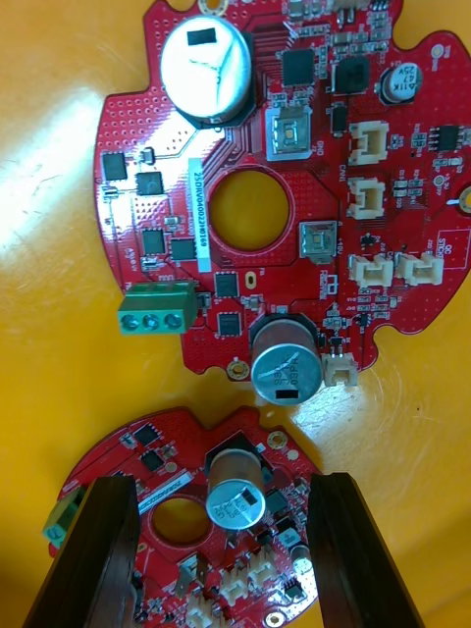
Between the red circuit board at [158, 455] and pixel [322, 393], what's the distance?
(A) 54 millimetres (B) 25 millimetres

A

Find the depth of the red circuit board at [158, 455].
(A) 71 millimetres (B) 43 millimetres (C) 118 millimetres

C

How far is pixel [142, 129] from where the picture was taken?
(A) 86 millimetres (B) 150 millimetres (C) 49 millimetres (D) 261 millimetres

A

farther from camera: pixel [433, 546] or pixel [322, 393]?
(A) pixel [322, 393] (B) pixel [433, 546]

B

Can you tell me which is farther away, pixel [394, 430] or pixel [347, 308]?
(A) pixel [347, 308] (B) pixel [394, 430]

B

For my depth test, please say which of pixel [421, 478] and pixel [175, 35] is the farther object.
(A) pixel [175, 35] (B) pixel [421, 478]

B

